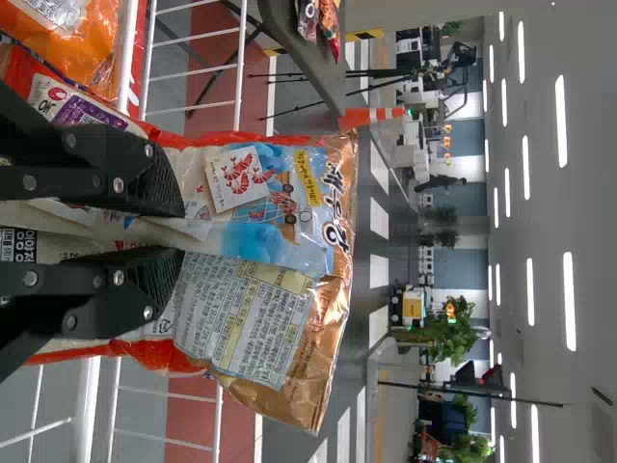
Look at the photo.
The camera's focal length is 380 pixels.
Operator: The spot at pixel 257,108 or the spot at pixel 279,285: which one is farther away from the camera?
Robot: The spot at pixel 257,108.
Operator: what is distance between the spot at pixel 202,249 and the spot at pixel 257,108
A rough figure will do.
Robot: 253 cm.
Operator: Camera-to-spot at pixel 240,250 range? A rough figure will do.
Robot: 17 cm.
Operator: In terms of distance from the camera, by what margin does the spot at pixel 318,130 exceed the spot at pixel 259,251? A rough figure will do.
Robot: 345 cm.
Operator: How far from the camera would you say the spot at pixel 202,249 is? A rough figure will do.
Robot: 18 cm.
